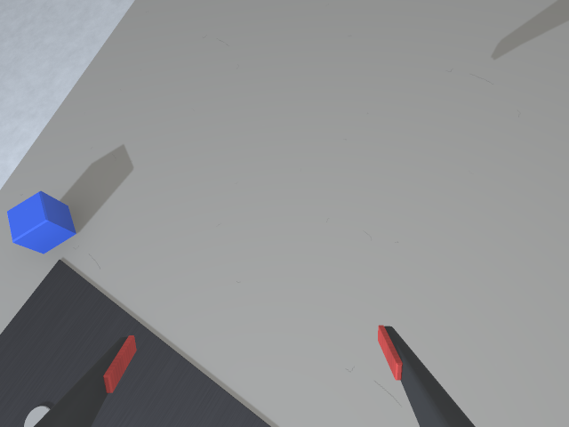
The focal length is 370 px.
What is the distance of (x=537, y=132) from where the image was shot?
27.0cm

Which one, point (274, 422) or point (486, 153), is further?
point (486, 153)

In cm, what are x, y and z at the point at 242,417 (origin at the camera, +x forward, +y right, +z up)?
(23.7, -2.7, -13.1)

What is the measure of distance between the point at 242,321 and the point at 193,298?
44mm

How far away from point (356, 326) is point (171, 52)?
1.105 ft

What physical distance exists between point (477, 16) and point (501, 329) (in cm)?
26.5

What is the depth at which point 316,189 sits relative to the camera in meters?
0.292

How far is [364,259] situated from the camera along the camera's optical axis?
10.29 inches

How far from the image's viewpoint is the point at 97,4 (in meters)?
1.827

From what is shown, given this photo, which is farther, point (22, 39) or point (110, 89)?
point (22, 39)

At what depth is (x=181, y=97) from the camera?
0.365 metres

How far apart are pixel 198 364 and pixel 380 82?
0.269 meters

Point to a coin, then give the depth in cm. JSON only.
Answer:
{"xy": [36, 415], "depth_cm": 26.6}

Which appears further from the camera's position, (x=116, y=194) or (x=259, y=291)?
(x=116, y=194)

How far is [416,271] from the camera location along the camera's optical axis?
9.84 inches

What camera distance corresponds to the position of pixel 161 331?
274mm

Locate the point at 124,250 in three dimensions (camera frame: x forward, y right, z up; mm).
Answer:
(309, -135, -31)

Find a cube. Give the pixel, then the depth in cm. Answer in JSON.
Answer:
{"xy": [40, 222], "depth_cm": 29.7}

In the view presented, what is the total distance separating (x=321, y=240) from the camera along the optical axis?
10.78 inches
